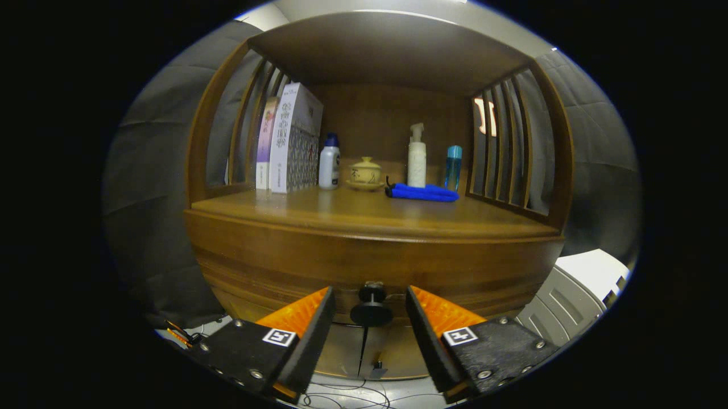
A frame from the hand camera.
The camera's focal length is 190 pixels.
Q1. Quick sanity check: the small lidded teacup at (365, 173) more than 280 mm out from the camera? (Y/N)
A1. Y.

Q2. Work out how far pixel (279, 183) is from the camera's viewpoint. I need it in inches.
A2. Depth: 12.0 in.

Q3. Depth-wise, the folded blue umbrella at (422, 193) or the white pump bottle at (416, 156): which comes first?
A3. The folded blue umbrella is the nearer one.

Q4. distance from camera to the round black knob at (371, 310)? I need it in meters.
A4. Looks like 0.128 m.

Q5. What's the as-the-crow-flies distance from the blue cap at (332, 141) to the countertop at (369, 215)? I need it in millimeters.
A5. roughly 249 mm

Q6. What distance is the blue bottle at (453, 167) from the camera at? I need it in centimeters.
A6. I'd say 39.7 cm.

